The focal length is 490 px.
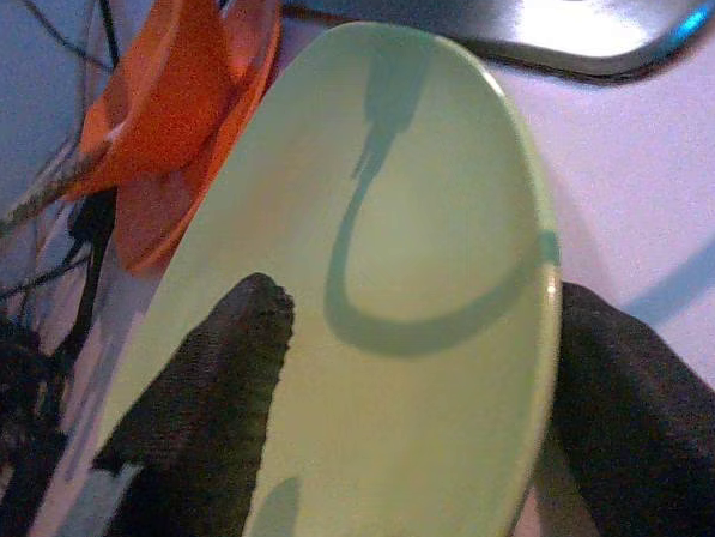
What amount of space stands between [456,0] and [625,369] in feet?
0.514

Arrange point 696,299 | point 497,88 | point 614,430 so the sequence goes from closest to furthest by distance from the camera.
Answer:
point 614,430, point 696,299, point 497,88

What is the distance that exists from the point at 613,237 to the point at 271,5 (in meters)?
0.262

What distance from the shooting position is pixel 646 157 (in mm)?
107

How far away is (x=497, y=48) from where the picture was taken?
14.8cm

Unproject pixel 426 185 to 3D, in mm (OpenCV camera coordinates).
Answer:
(20, -24, 140)

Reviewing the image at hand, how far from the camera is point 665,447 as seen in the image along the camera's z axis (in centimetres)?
6.0

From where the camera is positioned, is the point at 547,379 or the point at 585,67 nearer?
the point at 547,379

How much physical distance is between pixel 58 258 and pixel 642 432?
56.6 centimetres

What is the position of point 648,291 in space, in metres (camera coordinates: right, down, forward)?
(0.059, 0.005, 0.096)

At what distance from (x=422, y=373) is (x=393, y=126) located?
3.26 inches

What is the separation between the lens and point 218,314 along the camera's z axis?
8.5 centimetres

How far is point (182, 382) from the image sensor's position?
0.069 m

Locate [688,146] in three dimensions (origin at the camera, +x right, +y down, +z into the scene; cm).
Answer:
(7.1, -2.6, 10.2)

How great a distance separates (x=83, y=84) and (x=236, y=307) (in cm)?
47.4

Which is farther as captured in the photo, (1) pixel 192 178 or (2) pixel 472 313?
(1) pixel 192 178

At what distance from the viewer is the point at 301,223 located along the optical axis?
19.2 centimetres

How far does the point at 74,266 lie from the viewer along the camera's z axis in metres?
0.477

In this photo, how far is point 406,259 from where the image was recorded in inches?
5.40

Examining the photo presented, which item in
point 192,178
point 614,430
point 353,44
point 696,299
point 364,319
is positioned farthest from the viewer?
point 192,178

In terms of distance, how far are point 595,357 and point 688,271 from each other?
37 millimetres

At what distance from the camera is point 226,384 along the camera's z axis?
72 millimetres
